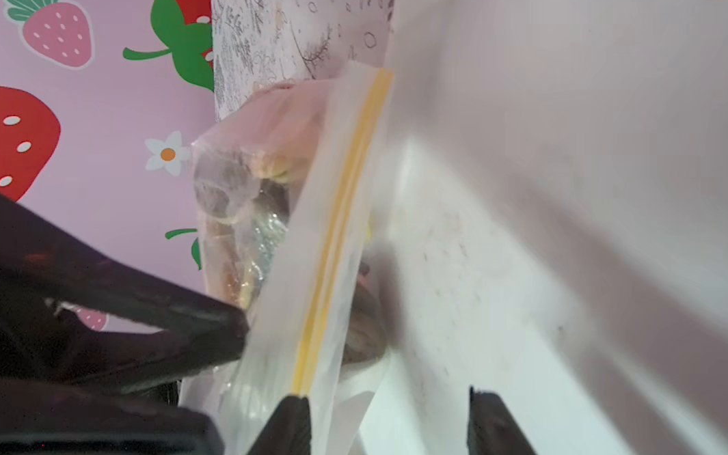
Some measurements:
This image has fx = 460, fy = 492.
(1) farther from camera: the point at (226, 307) or the point at (335, 46)?
Options: the point at (226, 307) | the point at (335, 46)
Solution: the point at (335, 46)
(2) Measure how far the point at (262, 72) and the point at (335, 46) are from each other.
Options: 217 millimeters | 144 millimeters
Solution: 144 millimeters
(3) Which of the point at (686, 410) and the point at (494, 194) is the camera farther from?
Options: the point at (494, 194) | the point at (686, 410)
Solution: the point at (494, 194)
(4) What's the depth to the point at (594, 432)?
Options: 102 millimeters | 200 millimeters
Solution: 102 millimeters
